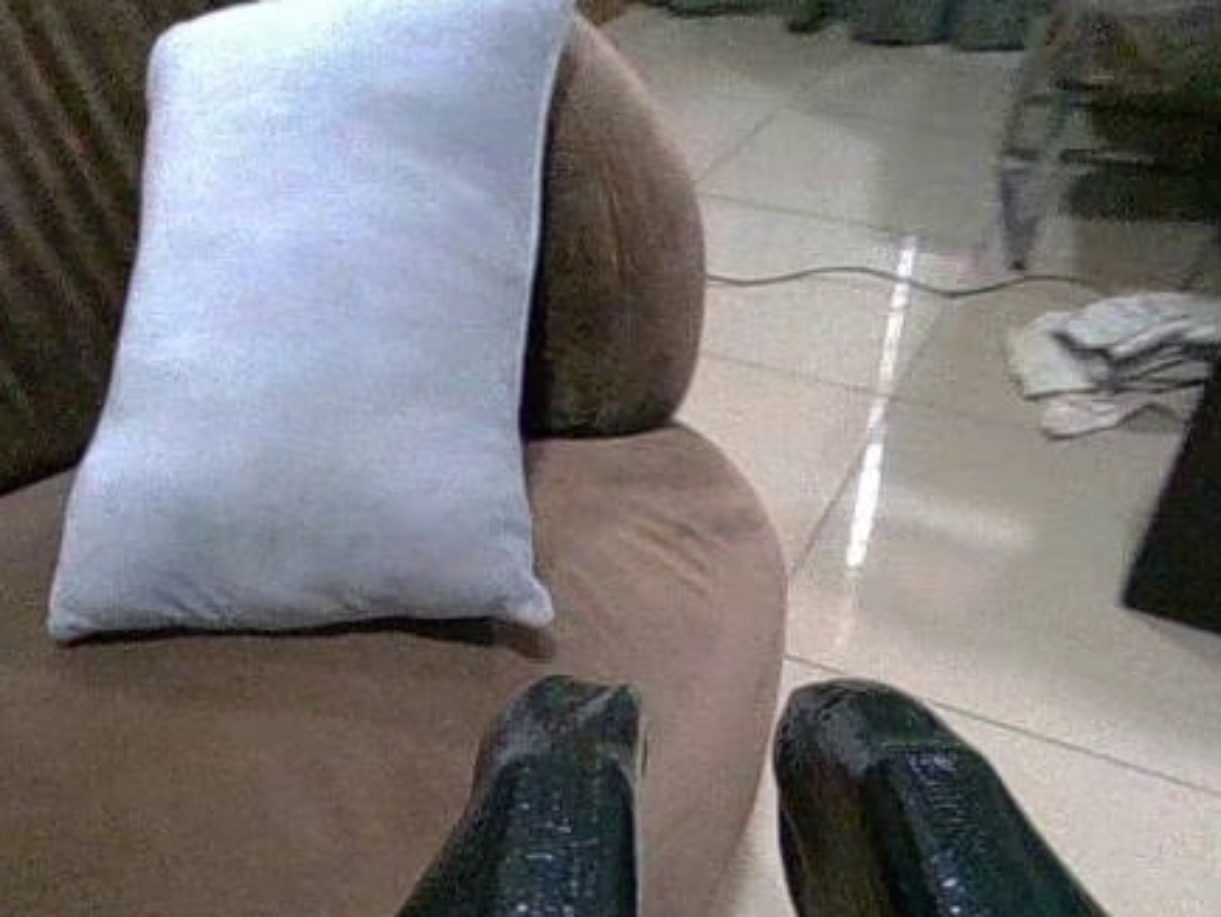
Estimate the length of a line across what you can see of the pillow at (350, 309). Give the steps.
Physical size ≈ 22.2 cm
Edge pixels: (128, 301), (527, 316)
Size in pixels = √((527 - 128)² + (316 - 301)²) = 399 px
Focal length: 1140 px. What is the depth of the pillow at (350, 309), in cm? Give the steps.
Distance from the camera = focal length × physical size / size in pixels = 1140 × 22.2 / 399 = 63.4 cm
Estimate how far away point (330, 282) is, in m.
0.61
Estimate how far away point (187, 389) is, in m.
0.60
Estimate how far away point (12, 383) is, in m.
0.76
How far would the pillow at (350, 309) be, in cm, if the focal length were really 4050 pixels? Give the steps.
Distance from the camera = focal length × physical size / size in pixels = 4050 × 22.2 / 399 = 225.3 cm
